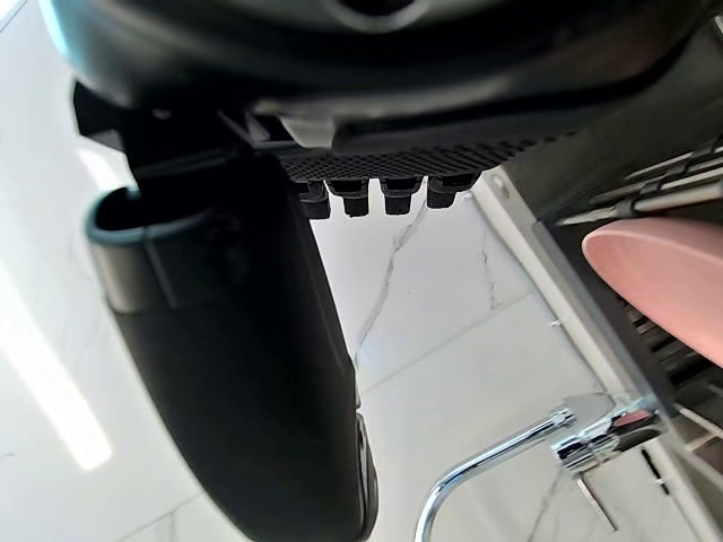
(1) Can you tell how far point (16, 342) is from the camera, in cm?
Solution: Around 53.5cm.
(2) What's nearer the camera in this picture, point (658, 192) or point (348, 250)?
Solution: Point (658, 192) is closer.
(3) Give me the direct distance from point (55, 204) to point (348, 250). Answer in cm.
Solution: Somewhere around 45.0cm.
(4) Straight-line distance, point (642, 119) to point (658, 192), in cm?
Solution: About 12.5cm apart.
